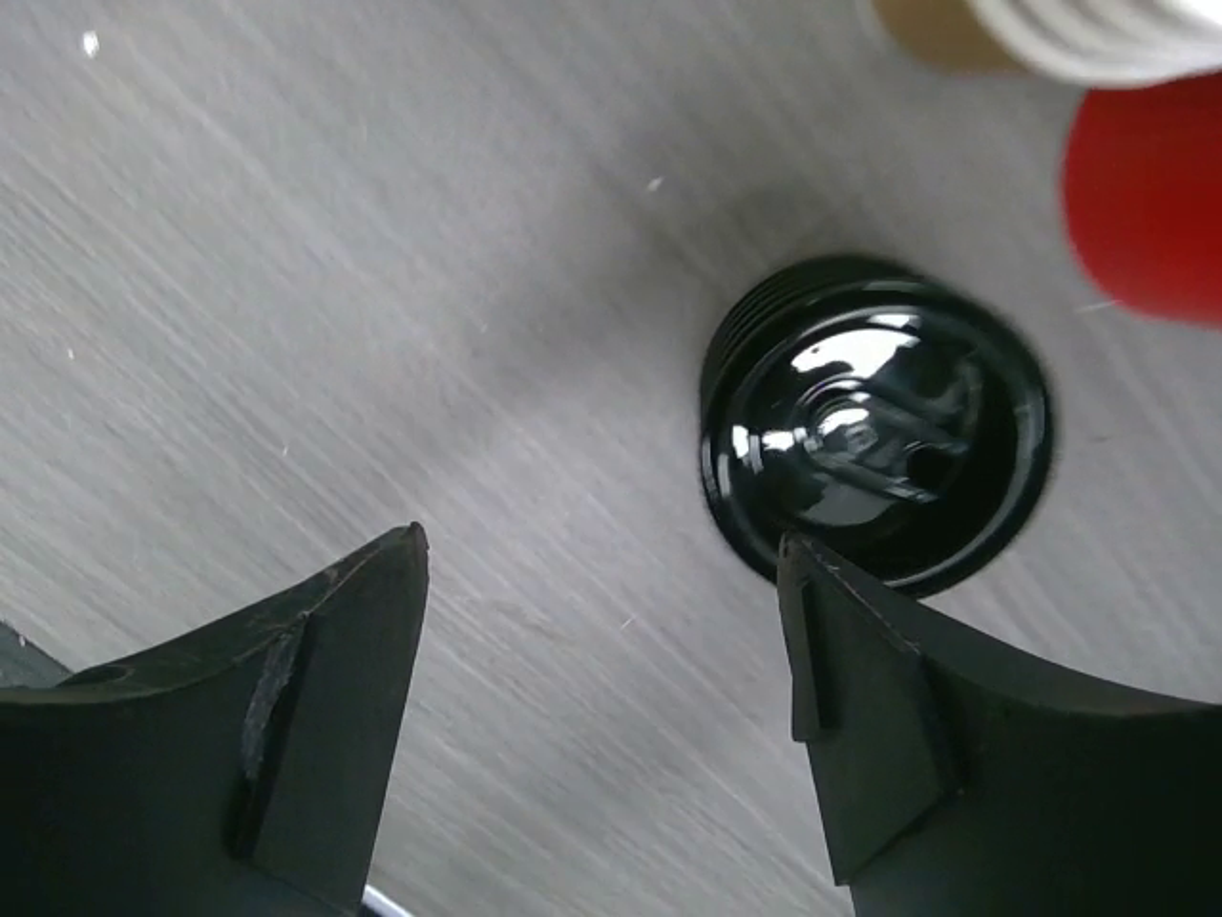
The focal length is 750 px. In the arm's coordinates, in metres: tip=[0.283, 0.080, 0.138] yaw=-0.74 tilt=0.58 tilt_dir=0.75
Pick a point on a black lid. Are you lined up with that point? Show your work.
Black lid: pixel (875, 415)
Spot straight below the gripper: (587, 409)
Gap right in the picture: about 0.078 m
Gap up in the picture: about 0.013 m
Picture right, in the arm's axes = (cos(yaw), sin(yaw)) = (cos(-0.74), sin(-0.74)) = (0.738, -0.674)
Picture up, in the arm's axes = (-sin(yaw), cos(yaw)) = (0.674, 0.738)
Move = gap right * picture right + gap up * picture up = 0.078 * (0.738, -0.674) + 0.013 * (0.674, 0.738) = (0.066, -0.043) m
Goal = tip + move = (0.283, 0.080) + (0.066, -0.043) = (0.349, 0.037) m
Length of the move = sqrt(0.066^2 + (-0.043)^2) = 0.079 m
Lined up (within 0.02 m)? 0.079 >= 0.02, so no
